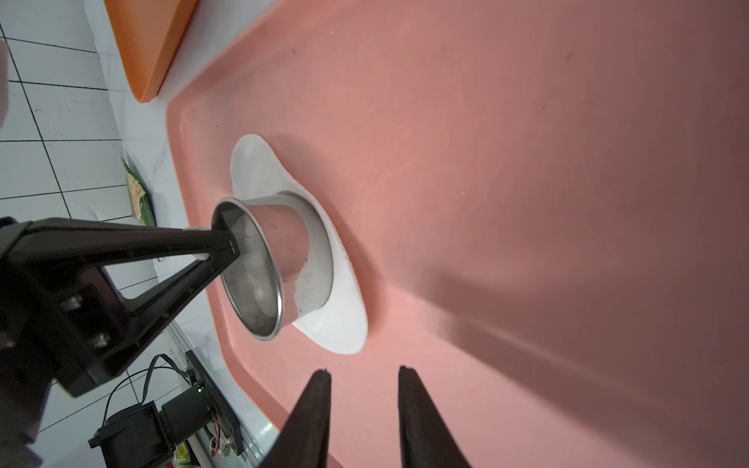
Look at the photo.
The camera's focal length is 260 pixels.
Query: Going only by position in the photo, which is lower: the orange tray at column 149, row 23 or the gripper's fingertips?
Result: the gripper's fingertips
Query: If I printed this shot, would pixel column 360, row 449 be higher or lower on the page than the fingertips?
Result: lower
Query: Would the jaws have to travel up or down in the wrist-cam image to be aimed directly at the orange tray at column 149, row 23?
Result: up
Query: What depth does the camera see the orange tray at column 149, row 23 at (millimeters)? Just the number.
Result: 244
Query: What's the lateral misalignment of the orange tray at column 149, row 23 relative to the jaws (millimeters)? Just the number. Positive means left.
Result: 205
